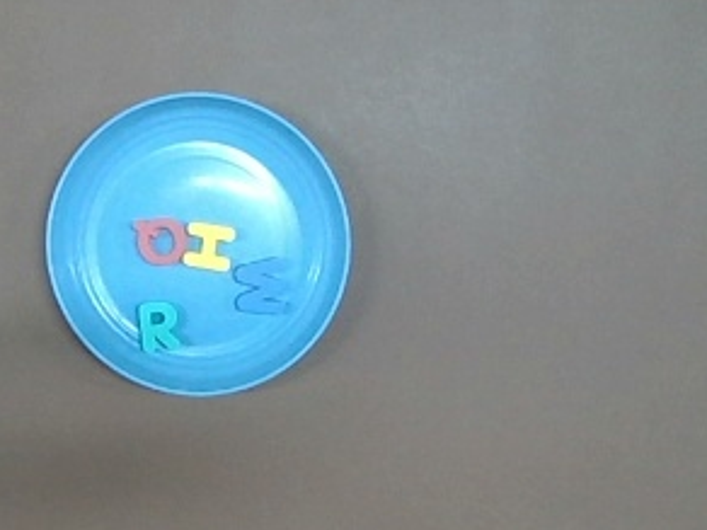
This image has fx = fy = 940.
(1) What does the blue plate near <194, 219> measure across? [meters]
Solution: ~0.197 m
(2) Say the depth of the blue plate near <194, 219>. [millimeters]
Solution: ~626 mm
